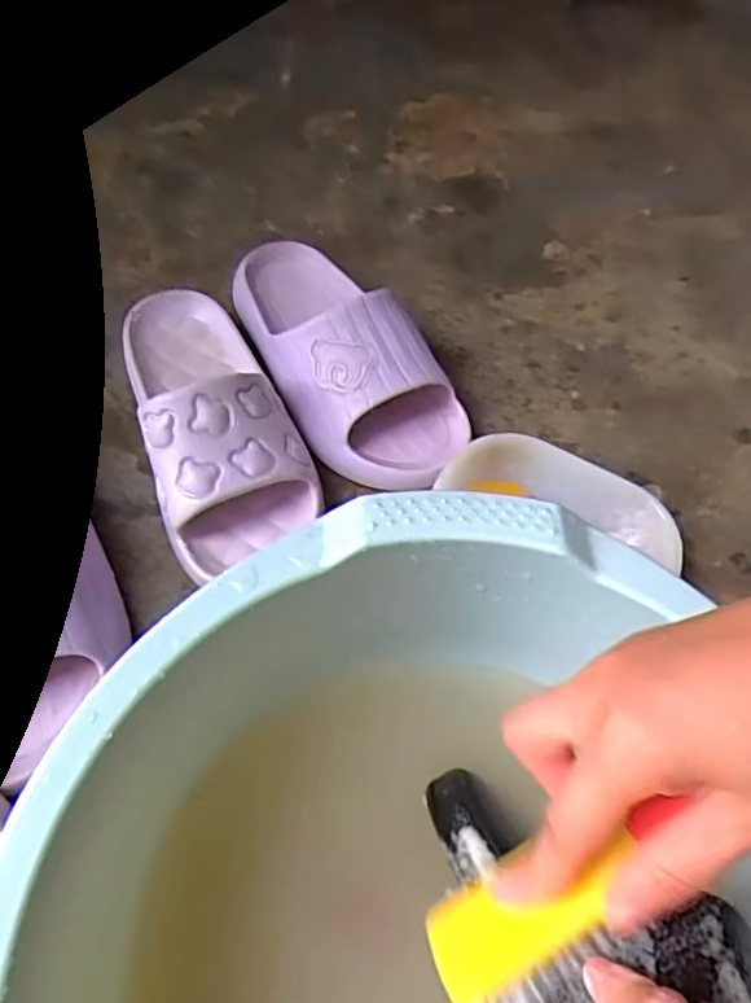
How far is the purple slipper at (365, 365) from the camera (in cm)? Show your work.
Edge pixels: (276, 240), (424, 489)
Physical span across the view ≈ 21.6 cm
Span in the image = sqrt((424 - 276)^2 + (489 - 240)^2) = 290 px
Focal length ≈ 730 px
Depth = focal length * physical span / span in the image = 730 * 21.6 / 290 = 54.4 cm
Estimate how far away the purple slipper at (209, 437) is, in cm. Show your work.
Edge pixels: (141, 299), (264, 546)
Physical span across the view ≈ 19.2 cm
Span in the image = sqrt((264 - 141)^2 + (546 - 299)^2) = 276 px
Depth = focal length * physical span / span in the image = 730 * 19.2 / 276 = 50.8 cm
